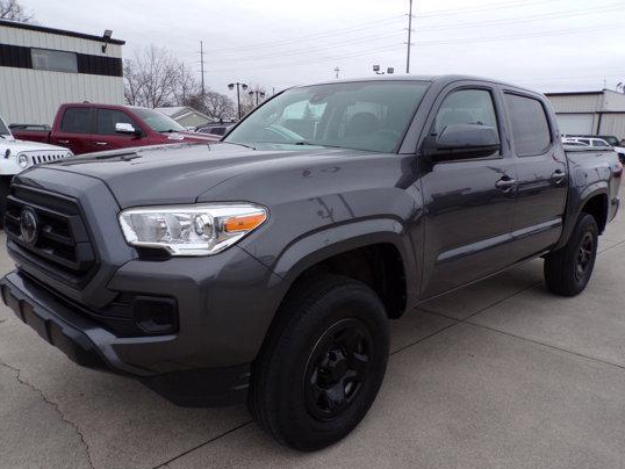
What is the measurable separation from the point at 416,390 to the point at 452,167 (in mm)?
1322

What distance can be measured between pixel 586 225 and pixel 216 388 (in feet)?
13.1

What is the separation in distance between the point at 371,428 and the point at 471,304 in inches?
89.8

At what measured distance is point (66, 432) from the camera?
252 centimetres

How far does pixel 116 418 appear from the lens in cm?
264

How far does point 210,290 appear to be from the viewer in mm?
1860

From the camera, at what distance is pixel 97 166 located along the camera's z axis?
233cm

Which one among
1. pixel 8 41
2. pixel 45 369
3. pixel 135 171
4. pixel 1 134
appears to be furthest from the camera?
pixel 8 41

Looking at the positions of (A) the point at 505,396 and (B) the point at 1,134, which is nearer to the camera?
(A) the point at 505,396

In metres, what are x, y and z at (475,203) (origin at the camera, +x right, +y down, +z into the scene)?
(0.99, -0.19, 3.12)

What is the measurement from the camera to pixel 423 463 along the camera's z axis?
2.35 m

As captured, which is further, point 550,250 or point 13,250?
point 550,250

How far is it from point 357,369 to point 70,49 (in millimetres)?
23111

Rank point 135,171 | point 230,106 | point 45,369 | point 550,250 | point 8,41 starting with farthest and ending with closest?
1. point 230,106
2. point 8,41
3. point 550,250
4. point 45,369
5. point 135,171

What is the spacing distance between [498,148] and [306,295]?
1993 mm

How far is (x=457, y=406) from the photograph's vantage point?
2846mm

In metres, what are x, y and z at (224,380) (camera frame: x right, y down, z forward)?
(-0.35, 0.58, 2.02)

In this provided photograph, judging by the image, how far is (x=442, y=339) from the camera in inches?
149

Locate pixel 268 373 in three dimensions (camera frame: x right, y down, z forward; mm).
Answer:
(-179, 571, 2101)

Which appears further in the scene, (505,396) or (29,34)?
(29,34)

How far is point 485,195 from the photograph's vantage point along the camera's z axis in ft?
10.5

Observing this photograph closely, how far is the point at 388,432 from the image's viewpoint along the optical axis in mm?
2591

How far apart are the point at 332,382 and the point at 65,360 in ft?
6.11
